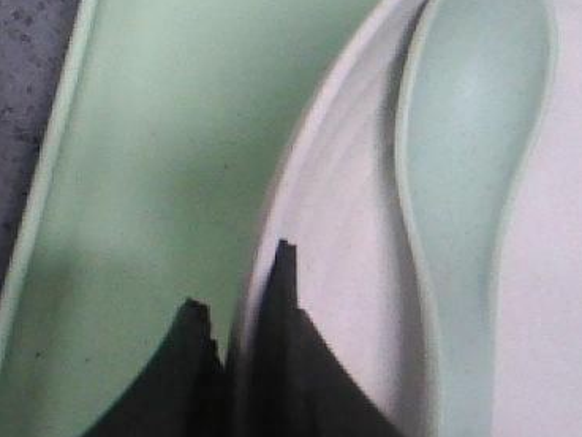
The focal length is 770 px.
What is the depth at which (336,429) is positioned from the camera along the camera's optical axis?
0.280 ft

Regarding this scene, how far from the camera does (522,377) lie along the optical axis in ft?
0.634

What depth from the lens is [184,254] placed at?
19.2 cm

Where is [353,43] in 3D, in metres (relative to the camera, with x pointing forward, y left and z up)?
(0.137, -0.011, 0.031)

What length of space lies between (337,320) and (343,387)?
65 millimetres

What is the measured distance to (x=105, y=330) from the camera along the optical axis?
17.7cm

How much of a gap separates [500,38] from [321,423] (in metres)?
0.123

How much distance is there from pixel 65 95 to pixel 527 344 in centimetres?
12.5

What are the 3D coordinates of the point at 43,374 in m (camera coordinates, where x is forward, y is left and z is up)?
(0.166, 0.053, -0.033)

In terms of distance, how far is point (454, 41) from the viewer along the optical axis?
17.5 centimetres

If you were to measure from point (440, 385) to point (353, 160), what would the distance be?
54 millimetres

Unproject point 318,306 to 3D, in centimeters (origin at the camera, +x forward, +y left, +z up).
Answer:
(15.8, -0.6, -1.8)

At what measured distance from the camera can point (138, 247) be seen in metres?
0.185

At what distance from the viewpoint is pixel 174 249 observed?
19.0 cm

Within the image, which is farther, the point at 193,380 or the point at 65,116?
the point at 65,116

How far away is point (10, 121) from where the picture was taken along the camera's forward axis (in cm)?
17.5

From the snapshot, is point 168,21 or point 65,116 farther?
point 168,21

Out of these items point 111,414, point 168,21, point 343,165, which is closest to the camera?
point 111,414

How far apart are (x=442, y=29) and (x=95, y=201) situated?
8.8cm

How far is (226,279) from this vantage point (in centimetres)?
19.8

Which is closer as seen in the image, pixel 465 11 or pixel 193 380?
pixel 193 380

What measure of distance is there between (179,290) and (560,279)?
3.80 inches

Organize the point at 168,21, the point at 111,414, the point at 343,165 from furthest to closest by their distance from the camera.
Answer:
the point at 168,21, the point at 343,165, the point at 111,414
